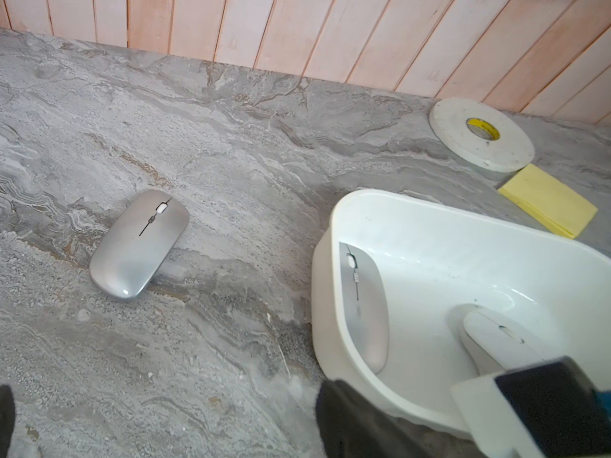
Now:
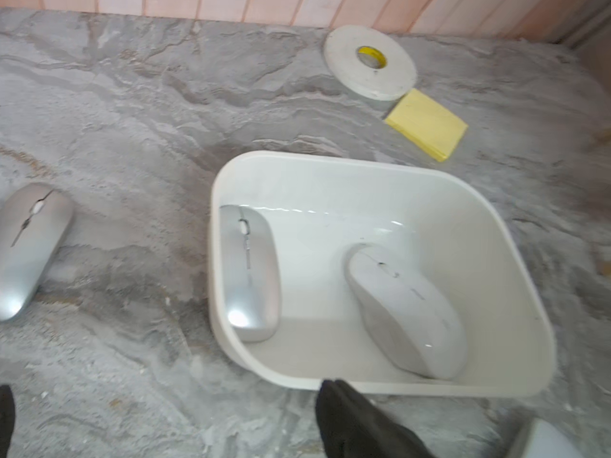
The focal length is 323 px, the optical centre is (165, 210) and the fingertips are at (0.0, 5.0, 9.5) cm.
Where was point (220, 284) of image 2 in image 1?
[341, 306]
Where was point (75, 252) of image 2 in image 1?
[185, 254]
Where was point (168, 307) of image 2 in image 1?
[269, 323]
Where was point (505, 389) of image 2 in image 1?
out of view
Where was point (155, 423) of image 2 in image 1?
[251, 431]
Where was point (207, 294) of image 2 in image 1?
[310, 319]
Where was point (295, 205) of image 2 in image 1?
[403, 252]
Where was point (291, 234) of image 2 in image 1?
[396, 280]
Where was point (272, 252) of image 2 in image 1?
[380, 291]
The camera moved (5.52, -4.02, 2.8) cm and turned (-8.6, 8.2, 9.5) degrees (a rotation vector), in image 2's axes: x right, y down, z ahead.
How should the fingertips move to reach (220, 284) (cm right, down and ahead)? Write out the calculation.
Same point in image 1: (341, 306)
Lens distortion: small
With the camera's turn undone = (341, 306) rotated by (8.6, -8.2, -9.5) degrees = (290, 227)
Parallax in x = 290 - 220 = 70 px
Pixels from centre = 290 - 165 = 125 px
Depth = (focal length · move right - pixels from centre · move ahead) / parallax = (323 · 5.52 - 125 · 2.8) / 70 = (1782.96 - 350) / 70 = 1432.96 / 70 = 20.5 cm
Right of the camera ≈ 3.5 cm
Down from the camera ≈ 4.4 cm
From the fingertips = (right, down, depth) - fingertips = (3.5, 4.4, 20.5) - (0.0, 5.0, 9.5) = (3.5, -0.6, 11.0) cm
Is that point where the fingertips would close? no
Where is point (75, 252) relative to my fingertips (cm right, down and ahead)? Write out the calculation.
Same point in image 1: (185, 254)
Lens distortion: small
With the camera's turn undone = (185, 254) rotated by (8.6, -8.2, -9.5) degrees = (142, 205)
Parallax in x = 142 - 75 = 67 px
Pixels from centre = 142 - 165 = -23 px
Depth = (focal length · move right - pixels from centre · move ahead) / parallax = (323 · 5.52 - (-23) · 2.8) / 67 = (1782.96 - (-64.4)) / 67 = 1847.36 / 67 = 27.6 cm
Right of the camera ≈ -7.7 cm
Down from the camera ≈ 3.3 cm
From the fingertips = (right, down, depth) - fingertips = (-7.7, 3.3, 27.6) - (0.0, 5.0, 9.5) = (-7.7, -1.7, 18.1) cm
Is that point where the fingertips would close? no
